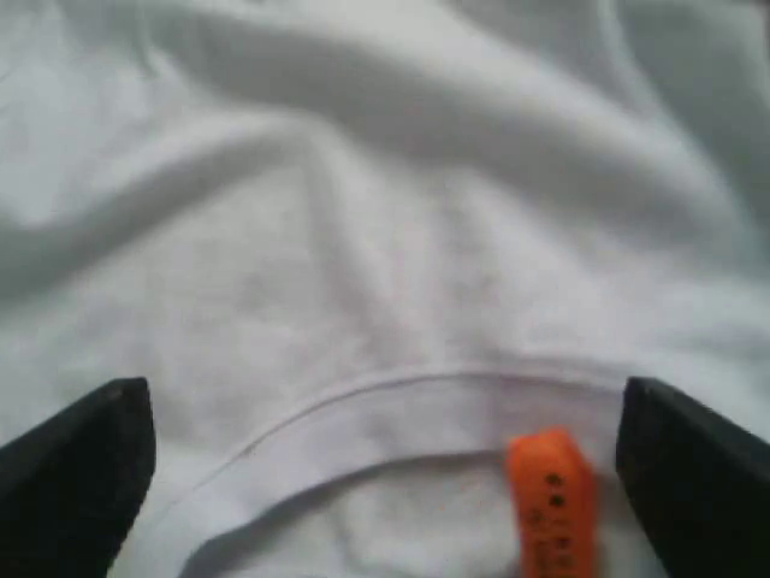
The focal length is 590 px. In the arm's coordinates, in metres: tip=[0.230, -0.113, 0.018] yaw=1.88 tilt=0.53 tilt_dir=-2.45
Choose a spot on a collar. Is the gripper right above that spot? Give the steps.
Collar: at (397, 399)
Going straight down, the gripper lands at: (420, 401)
Offset right in the picture ≈ -0.006 m
Offset up in the picture ≈ 0.000 m
Picture right, in the arm's axes = (cos(yaw), sin(yaw)) = (cos(1.88), sin(1.88)) = (-0.304, 0.953)
Picture up, in the arm's axes = (-sin(yaw), cos(yaw)) = (-0.953, -0.304)
Move = offset right · picture right + offset up · picture up = -0.006 · (-0.304, 0.953) + 0.000 · (-0.953, -0.304) = (0.002, -0.006) m
Goal = tip + move = (0.230, -0.113) + (0.002, -0.006) = (0.232, -0.119) m
Length of the move = √(0.002² + (-0.006)²) = 0.006 m
Lined up (within 0.02 m)? 0.006 < 0.02, so yes
